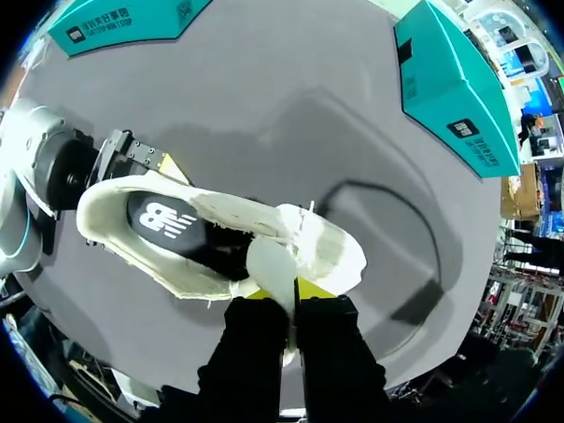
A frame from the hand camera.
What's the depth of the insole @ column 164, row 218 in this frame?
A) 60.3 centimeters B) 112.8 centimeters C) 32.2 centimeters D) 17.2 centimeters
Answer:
D
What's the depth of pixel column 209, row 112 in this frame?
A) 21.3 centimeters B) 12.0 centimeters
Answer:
A
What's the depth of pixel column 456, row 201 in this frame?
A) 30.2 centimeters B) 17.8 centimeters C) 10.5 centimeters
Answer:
A
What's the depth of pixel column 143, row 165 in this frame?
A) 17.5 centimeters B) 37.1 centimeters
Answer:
A
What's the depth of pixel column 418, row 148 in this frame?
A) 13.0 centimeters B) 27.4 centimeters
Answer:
B
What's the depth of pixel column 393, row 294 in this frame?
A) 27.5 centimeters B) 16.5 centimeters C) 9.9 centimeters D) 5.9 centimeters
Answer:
A
